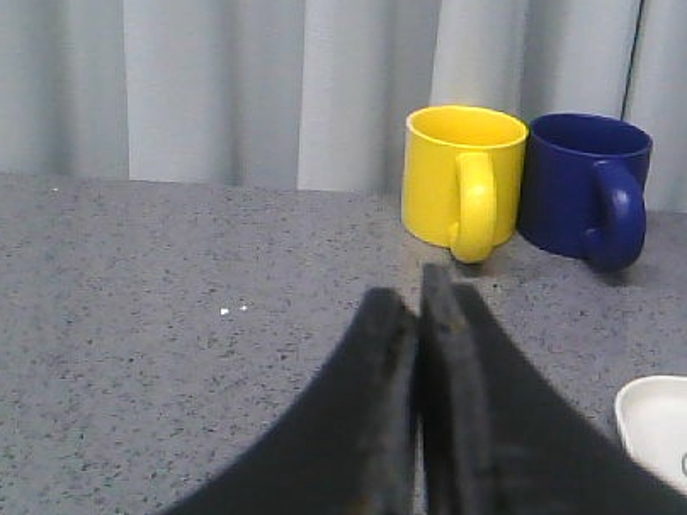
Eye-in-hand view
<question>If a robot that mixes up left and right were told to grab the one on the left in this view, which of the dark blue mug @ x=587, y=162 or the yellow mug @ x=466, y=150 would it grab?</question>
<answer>the dark blue mug</answer>
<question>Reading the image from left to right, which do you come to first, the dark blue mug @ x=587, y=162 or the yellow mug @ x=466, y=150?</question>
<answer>the yellow mug</answer>
